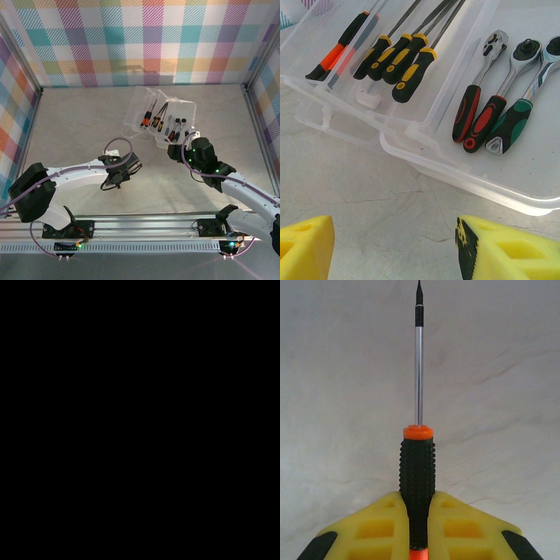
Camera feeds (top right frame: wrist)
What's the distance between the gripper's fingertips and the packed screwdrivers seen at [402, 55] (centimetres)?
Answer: Estimated at 17.9 cm.
